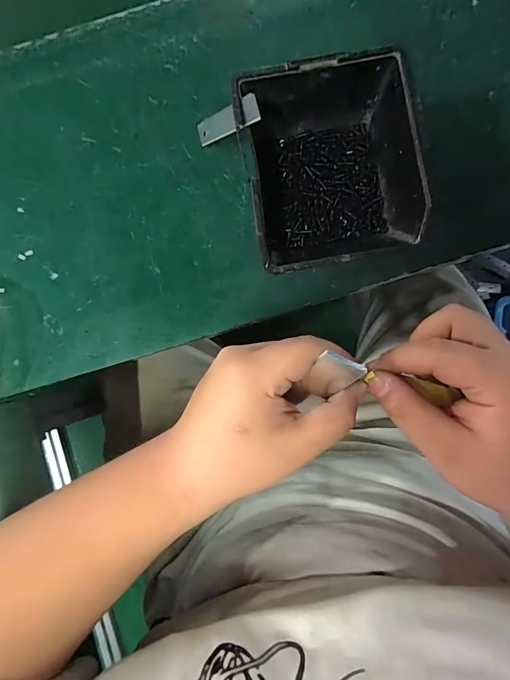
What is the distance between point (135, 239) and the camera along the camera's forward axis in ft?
1.016

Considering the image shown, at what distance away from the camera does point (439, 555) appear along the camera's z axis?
25.8 cm

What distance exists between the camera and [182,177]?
31.1 centimetres

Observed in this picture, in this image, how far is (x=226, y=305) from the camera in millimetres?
307

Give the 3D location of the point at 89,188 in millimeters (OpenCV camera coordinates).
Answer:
(-137, -126, 312)

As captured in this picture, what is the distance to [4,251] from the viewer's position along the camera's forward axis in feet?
1.028

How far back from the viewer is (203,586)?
29.8 centimetres

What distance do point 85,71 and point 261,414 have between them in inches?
12.99

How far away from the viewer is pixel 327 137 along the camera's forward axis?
30.0cm

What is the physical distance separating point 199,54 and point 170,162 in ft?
0.319

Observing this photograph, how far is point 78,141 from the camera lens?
1.034ft

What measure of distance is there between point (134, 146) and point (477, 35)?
0.970 ft

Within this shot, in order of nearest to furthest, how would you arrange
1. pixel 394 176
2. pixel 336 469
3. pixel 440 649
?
pixel 440 649
pixel 394 176
pixel 336 469

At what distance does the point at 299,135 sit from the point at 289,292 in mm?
125

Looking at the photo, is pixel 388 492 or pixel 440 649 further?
pixel 388 492

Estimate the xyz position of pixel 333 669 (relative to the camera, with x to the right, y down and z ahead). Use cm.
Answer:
(4.0, 16.9, 19.3)

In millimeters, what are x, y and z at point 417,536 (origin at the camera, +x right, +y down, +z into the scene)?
(120, 145, 276)

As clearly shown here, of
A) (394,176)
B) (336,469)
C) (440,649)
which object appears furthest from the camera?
(336,469)

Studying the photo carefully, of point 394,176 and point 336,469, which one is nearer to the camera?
point 394,176

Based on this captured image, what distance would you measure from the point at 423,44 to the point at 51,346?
15.30 inches

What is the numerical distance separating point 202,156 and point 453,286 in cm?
40.8

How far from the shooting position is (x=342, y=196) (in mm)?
296

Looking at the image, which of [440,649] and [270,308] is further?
[270,308]
